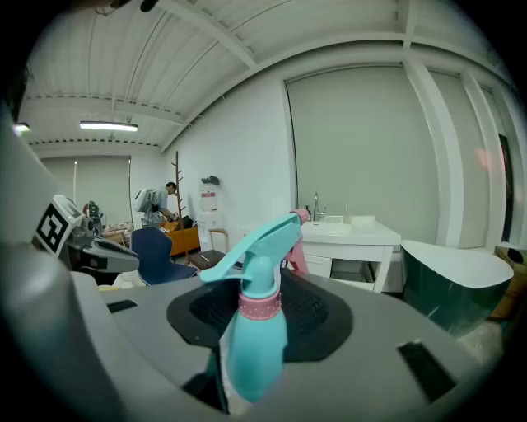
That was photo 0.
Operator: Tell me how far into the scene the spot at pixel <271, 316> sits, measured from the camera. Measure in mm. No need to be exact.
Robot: approx. 82 millimetres
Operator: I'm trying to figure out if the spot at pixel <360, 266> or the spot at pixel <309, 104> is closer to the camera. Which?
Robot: the spot at pixel <360, 266>
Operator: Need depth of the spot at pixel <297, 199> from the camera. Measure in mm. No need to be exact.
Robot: approx. 1348 millimetres
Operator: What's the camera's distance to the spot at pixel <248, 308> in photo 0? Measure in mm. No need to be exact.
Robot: approx. 81 millimetres
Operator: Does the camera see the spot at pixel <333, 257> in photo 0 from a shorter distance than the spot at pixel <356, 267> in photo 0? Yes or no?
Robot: yes
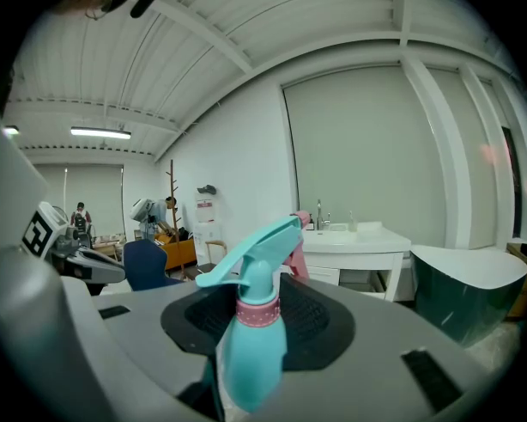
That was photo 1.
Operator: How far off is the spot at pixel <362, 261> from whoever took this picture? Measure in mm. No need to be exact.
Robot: approx. 548 millimetres
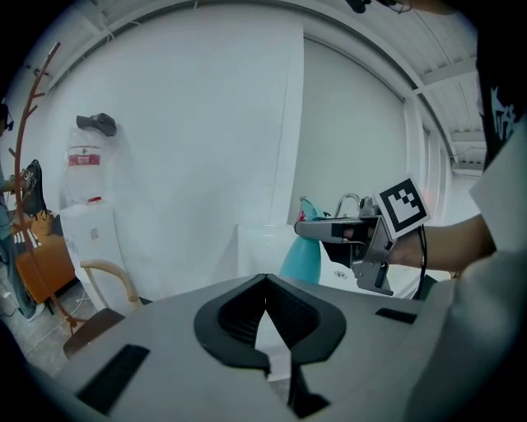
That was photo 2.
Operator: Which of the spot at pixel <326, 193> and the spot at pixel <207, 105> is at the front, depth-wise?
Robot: the spot at pixel <207, 105>
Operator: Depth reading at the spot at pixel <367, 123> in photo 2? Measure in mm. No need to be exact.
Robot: approx. 752 millimetres
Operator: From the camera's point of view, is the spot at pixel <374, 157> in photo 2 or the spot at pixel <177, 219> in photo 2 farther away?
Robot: the spot at pixel <374, 157> in photo 2
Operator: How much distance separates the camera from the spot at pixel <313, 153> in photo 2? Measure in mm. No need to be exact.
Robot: approx. 740 millimetres
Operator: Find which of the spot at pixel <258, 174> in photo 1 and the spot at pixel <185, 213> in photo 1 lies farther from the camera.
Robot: the spot at pixel <185, 213> in photo 1
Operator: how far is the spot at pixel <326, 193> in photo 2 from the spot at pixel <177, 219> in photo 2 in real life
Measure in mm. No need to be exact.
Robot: approx. 924 millimetres
